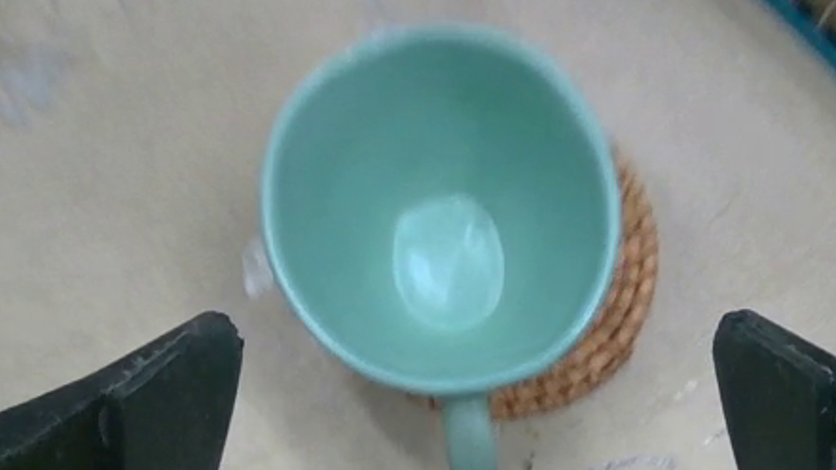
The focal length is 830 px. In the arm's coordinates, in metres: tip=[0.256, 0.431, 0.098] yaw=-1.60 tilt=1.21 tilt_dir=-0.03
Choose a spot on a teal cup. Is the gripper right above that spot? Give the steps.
Teal cup: pixel (438, 167)
Where the gripper would land: (475, 363)
Error right in the picture ≈ -0.012 m
Error up in the picture ≈ 0.067 m
Picture right, in the arm's axes = (cos(yaw), sin(yaw)) = (cos(-1.60), sin(-1.60)) = (-0.029, -1.000)
Picture up, in the arm's axes = (-sin(yaw), cos(yaw)) = (1.000, -0.029)
Move = error right × picture right + error up × picture up = -0.012 × (-0.029, -1.000) + 0.067 × (1.000, -0.029) = (0.067, 0.010) m
New position = tip + move = (0.256, 0.431) + (0.067, 0.010) = (0.323, 0.441) m
Length of the move = √(0.067² + 0.010²) = 0.068 m
Lined up (within 0.02 m)? 0.068 ≥ 0.02, so no
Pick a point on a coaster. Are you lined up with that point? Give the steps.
Coaster: pixel (601, 351)
Where the gripper would land: (475, 363)
Error right in the picture ≈ 0.039 m
Error up in the picture ≈ 0.014 m
Picture right, in the arm's axes = (cos(yaw), sin(yaw)) = (cos(-1.60), sin(-1.60)) = (-0.029, -1.000)
Picture up, in the arm's axes = (-sin(yaw), cos(yaw)) = (1.000, -0.029)
Move = error right × picture right + error up × picture up = 0.039 × (-0.029, -1.000) + 0.014 × (1.000, -0.029) = (0.013, -0.039) m
New position = tip + move = (0.256, 0.431) + (0.013, -0.039) = (0.269, 0.392) m
Length of the move = √(0.013² + (-0.039)²) = 0.041 m
Lined up (within 0.02 m)? 0.041 ≥ 0.02, so no
